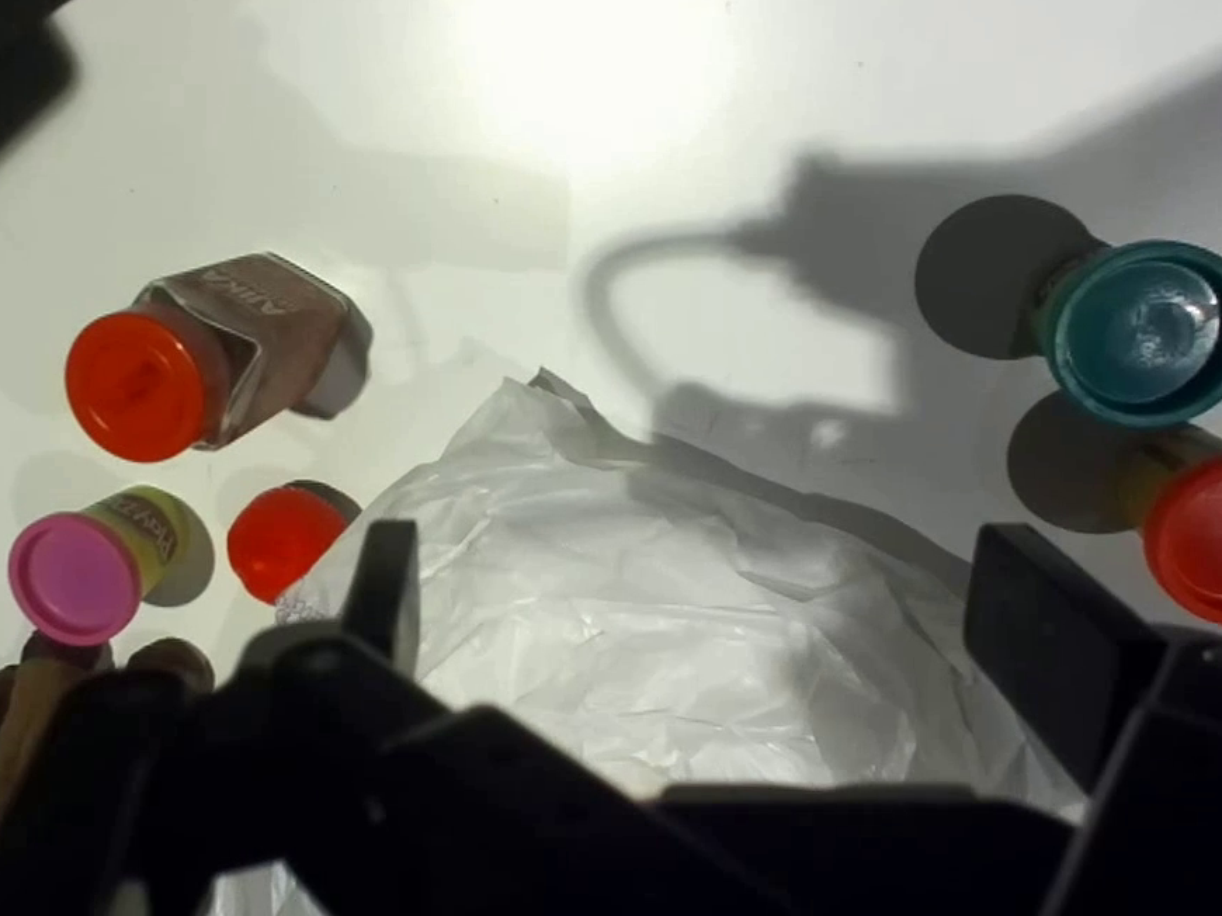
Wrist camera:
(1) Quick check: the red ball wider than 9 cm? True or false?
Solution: false
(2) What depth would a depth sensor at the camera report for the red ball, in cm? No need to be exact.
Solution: 37 cm
